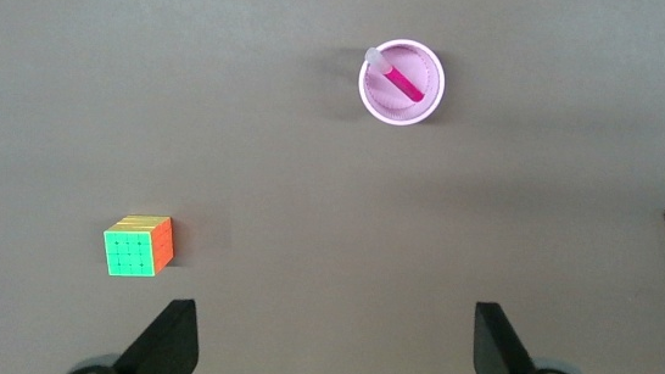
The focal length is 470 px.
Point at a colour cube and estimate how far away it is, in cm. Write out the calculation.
Position in the image: (138, 244)
Edge pixels: (139, 216), (139, 275)
Span in pixels = 275 - 216 = 59 px
True span ≈ 7.8 cm
Distance = focal length * true span / span in pixels = 470 * 7.8 / 59 = 62.1 cm
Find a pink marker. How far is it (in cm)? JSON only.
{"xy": [374, 56], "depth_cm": 47.7}
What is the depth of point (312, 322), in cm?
65.7
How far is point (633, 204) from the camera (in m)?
0.611
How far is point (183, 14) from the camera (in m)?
0.578
